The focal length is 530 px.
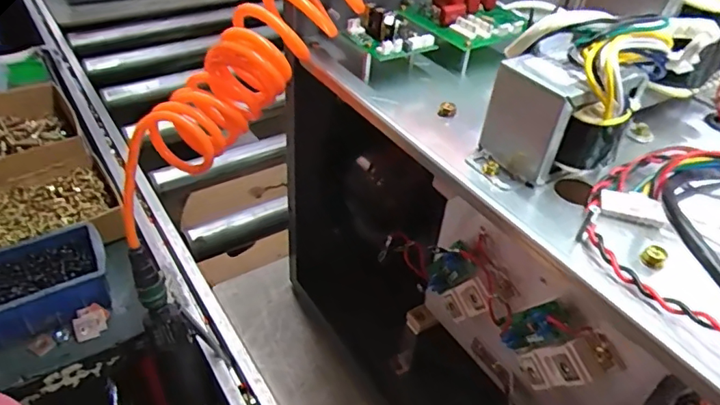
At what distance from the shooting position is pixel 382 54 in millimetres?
373

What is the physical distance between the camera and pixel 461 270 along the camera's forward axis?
0.43m

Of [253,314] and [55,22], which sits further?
[55,22]

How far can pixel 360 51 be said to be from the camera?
39.5 centimetres

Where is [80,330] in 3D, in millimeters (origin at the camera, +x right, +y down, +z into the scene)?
(-276, 126, 513)

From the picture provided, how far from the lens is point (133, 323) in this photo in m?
0.54

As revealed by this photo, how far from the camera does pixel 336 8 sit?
16.64 inches

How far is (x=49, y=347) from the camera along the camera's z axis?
498mm

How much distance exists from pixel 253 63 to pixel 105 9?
89.2 centimetres

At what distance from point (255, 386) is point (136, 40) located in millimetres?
830

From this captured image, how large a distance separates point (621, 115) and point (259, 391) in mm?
397

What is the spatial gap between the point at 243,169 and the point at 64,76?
15.09 inches

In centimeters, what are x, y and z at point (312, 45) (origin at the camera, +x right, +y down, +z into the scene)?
(-3.8, -12.7, 42.7)

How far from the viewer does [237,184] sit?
954 mm

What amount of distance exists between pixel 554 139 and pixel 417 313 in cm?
27.4

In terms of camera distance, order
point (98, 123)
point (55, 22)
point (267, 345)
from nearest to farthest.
point (267, 345)
point (98, 123)
point (55, 22)

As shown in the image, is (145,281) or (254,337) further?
(254,337)

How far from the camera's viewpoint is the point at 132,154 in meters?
0.80

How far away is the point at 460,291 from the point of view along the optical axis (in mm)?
433

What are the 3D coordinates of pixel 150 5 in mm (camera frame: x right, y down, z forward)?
(-446, -418, 1113)

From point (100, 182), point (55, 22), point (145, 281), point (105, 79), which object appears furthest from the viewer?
point (55, 22)

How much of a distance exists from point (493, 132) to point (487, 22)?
14.0 cm

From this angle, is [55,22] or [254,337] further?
[55,22]
